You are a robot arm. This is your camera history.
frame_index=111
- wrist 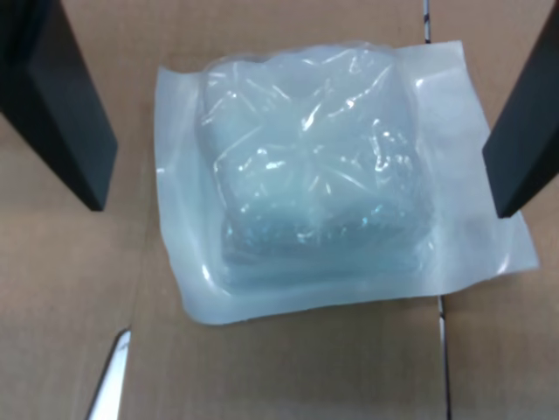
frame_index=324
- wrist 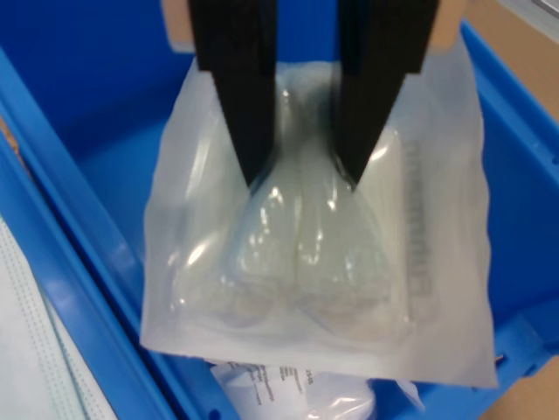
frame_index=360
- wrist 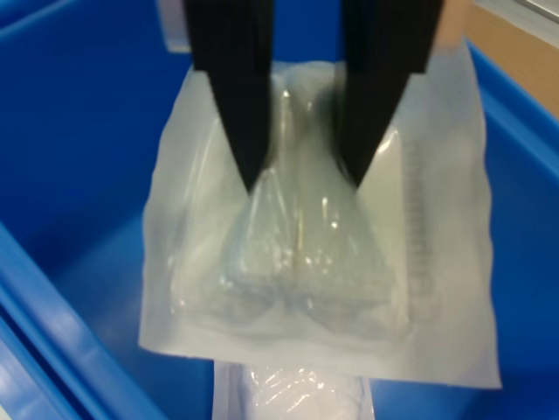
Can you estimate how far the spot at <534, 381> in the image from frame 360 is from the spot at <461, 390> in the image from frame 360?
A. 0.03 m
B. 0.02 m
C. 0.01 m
A
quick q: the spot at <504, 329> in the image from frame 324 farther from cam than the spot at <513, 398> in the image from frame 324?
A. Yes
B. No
B
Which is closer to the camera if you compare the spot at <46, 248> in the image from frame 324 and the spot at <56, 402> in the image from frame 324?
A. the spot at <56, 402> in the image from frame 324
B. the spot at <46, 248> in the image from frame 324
B
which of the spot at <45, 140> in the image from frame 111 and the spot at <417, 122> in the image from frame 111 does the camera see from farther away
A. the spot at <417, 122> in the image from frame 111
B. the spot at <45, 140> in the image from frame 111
A
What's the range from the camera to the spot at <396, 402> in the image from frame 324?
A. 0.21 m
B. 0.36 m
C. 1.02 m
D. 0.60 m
A
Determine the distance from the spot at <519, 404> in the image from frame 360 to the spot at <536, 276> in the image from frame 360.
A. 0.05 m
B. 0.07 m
B
